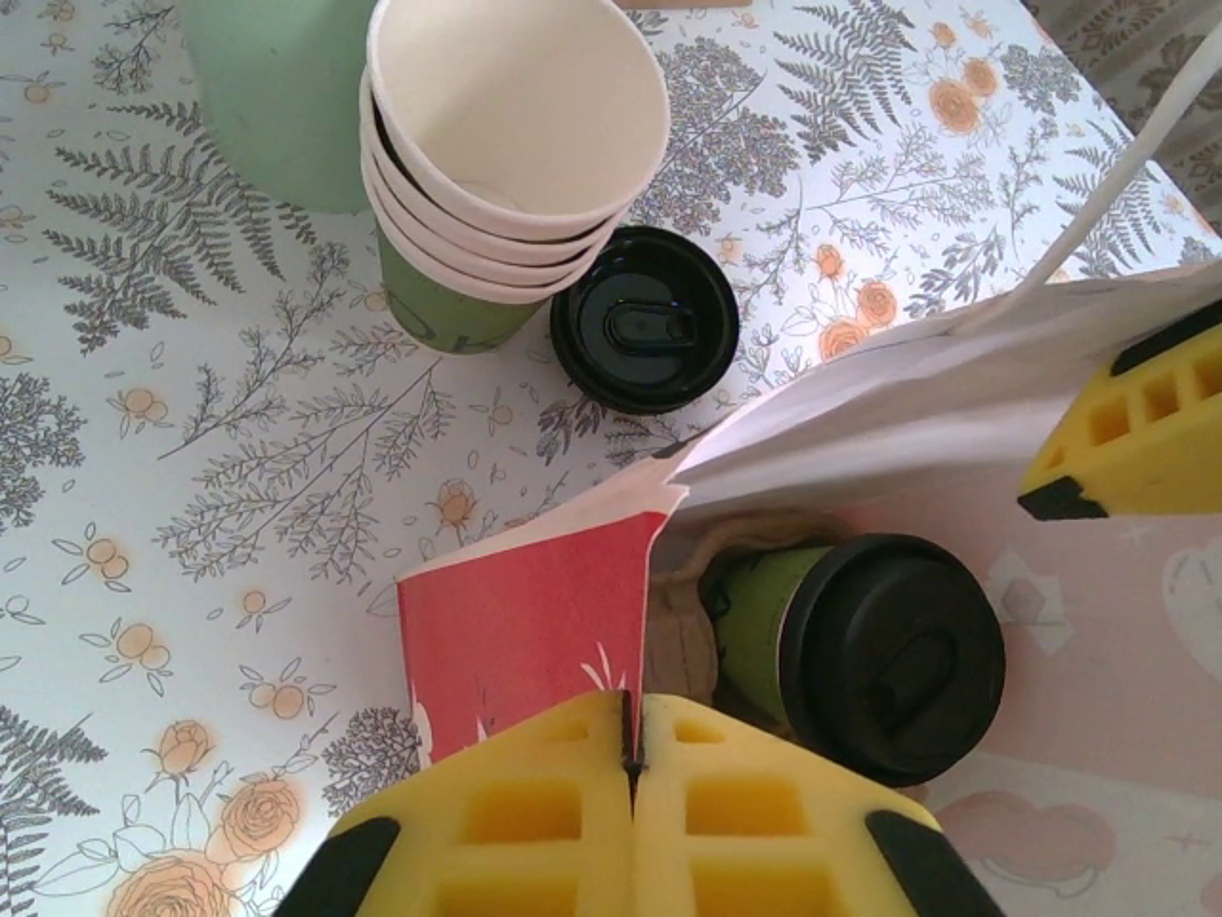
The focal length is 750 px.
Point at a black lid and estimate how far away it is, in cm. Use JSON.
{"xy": [646, 325], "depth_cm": 36.7}
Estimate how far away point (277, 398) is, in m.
0.320
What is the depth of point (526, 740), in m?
0.078
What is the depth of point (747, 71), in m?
0.449
